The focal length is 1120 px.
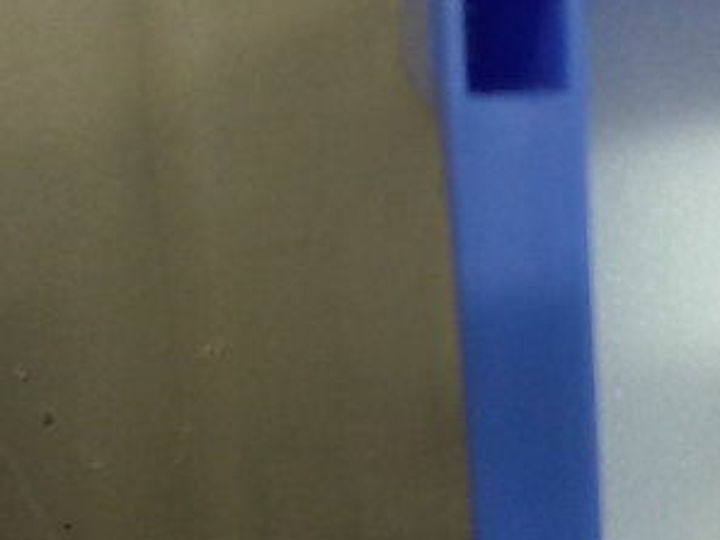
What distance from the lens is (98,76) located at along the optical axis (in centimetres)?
22.4

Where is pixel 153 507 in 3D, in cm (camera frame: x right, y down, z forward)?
(-4.5, 5.1, 24.3)

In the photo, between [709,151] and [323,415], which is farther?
[323,415]

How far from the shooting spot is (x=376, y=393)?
23.7cm

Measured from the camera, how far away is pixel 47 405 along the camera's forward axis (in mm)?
239

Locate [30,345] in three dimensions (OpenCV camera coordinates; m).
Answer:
(-0.069, 0.016, 0.236)

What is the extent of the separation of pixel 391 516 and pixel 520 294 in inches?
6.22

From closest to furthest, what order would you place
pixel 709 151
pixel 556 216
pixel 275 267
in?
pixel 556 216 < pixel 709 151 < pixel 275 267

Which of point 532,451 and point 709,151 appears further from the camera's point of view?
point 709,151

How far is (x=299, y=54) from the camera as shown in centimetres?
22.3

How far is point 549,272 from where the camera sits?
0.09 m

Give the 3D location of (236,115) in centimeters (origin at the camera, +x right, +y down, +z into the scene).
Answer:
(-2.5, -3.1, 22.6)

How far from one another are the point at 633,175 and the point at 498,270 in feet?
0.40

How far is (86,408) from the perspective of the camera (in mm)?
238

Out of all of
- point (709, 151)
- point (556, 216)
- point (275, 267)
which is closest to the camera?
point (556, 216)

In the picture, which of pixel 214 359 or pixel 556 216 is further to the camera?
pixel 214 359

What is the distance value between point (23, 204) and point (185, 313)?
40 mm

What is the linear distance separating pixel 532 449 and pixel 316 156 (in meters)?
0.14

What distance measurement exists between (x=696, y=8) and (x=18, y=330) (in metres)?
0.15

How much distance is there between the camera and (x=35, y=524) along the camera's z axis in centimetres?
24.4

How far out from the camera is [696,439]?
0.21 metres

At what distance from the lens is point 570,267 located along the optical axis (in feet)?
0.30

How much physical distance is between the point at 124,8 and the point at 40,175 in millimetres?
38
